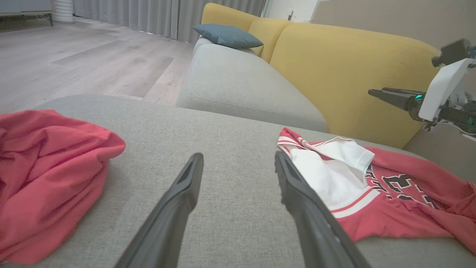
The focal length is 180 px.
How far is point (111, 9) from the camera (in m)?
2.796
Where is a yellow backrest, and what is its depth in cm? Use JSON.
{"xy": [337, 61], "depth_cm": 75.2}
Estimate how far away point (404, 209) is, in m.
0.258
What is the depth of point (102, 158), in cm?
16.0
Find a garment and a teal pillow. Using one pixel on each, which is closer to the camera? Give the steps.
Garment: at (58, 149), depth ≈ 14.8 cm
Teal pillow: at (227, 35), depth ≈ 146.5 cm
Comparison: 14.8 < 146.5
Answer: garment
